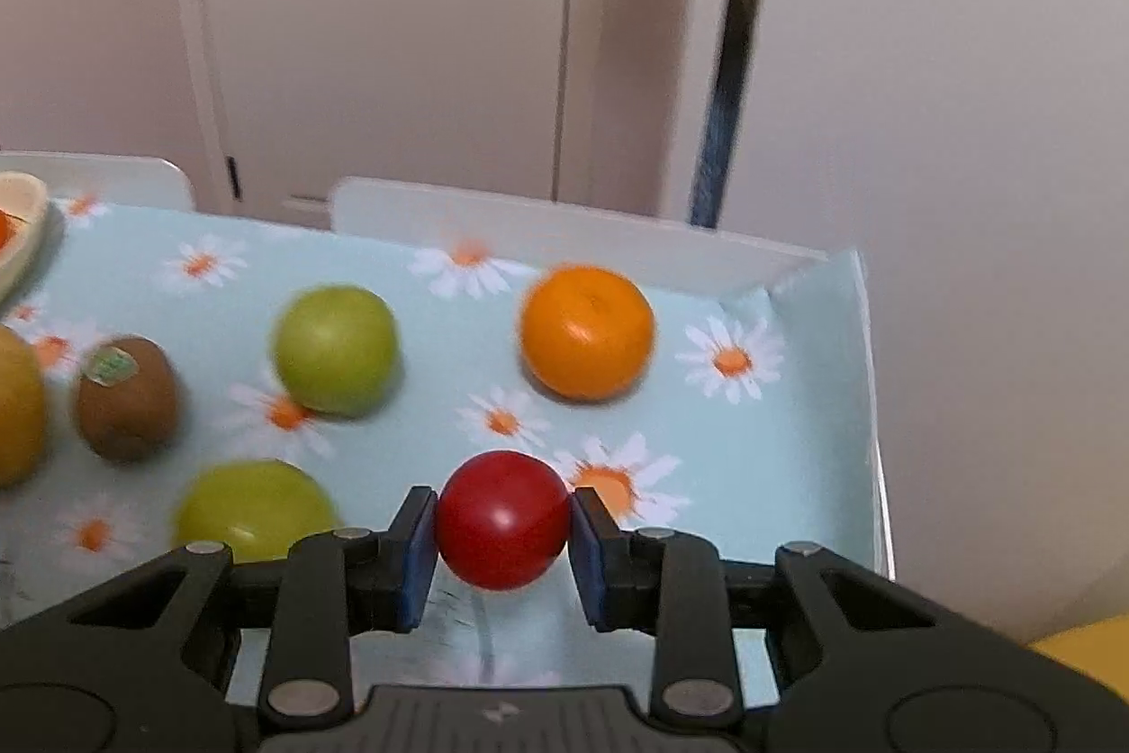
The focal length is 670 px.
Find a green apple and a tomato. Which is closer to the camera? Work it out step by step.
Green apple: at (336, 340), depth ≈ 25.0 cm
Tomato: at (501, 520), depth ≈ 12.8 cm
Comparison: 12.8 < 25.0
Answer: tomato
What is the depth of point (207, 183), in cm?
146.9
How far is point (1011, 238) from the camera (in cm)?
33.0
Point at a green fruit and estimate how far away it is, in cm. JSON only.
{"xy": [256, 507], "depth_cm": 18.1}
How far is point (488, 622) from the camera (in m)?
0.208
